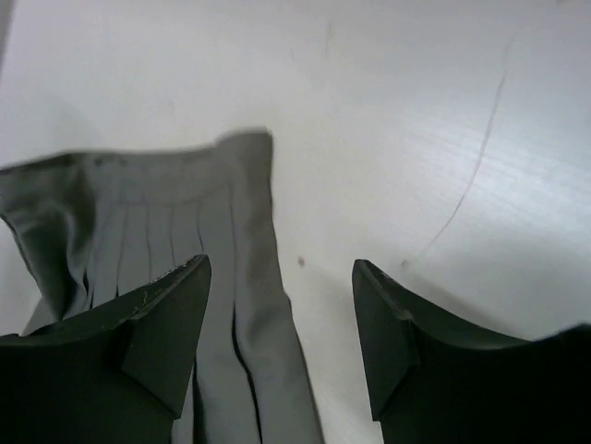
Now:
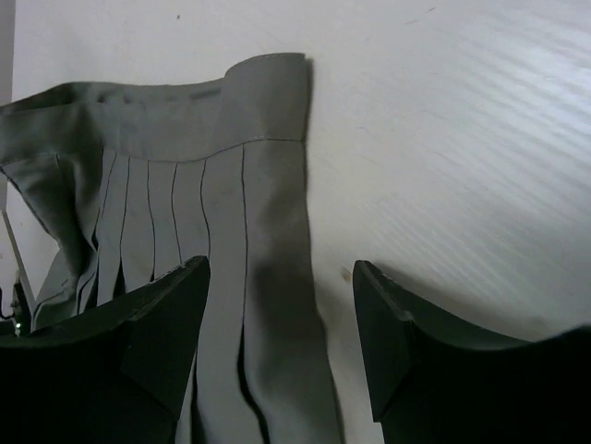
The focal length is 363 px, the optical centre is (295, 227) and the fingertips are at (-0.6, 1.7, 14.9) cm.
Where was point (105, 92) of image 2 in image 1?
[102, 158]
